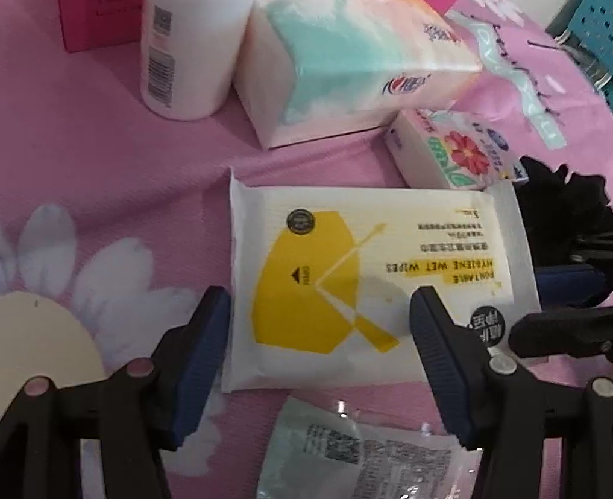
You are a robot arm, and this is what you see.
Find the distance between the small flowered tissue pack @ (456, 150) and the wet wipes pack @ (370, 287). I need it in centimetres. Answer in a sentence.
That's roughly 8.6 centimeters.

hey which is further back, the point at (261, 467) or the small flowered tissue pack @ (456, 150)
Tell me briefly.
the small flowered tissue pack @ (456, 150)

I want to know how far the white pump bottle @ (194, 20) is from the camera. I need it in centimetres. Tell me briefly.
Roughly 10.6 centimeters.

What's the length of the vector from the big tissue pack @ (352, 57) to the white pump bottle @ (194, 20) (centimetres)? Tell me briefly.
Roughly 6.1 centimeters.

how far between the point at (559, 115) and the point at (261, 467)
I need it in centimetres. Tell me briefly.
Estimated: 38.5 centimeters.

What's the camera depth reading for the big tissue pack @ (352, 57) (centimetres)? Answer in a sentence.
It's about 12.8 centimeters away.

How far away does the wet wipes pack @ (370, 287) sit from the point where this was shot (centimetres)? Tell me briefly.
About 12.9 centimeters from the camera.

